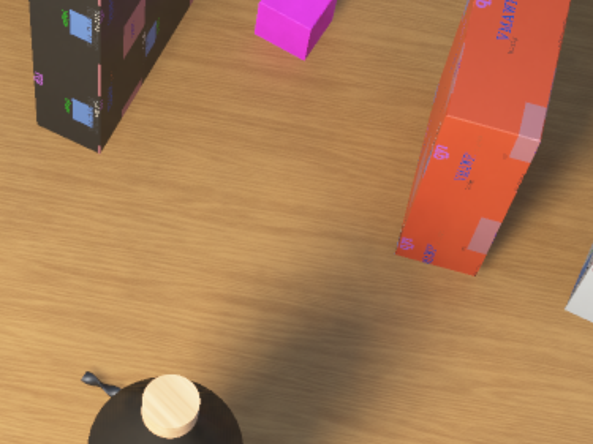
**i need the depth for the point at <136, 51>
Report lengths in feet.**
About 4 ft

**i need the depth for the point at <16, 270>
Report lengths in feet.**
About 4 ft

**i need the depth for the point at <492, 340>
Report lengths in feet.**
About 4 ft

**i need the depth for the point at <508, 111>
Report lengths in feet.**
About 4 ft

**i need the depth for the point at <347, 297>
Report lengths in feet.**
About 4 ft

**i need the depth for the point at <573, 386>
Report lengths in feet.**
About 4 ft

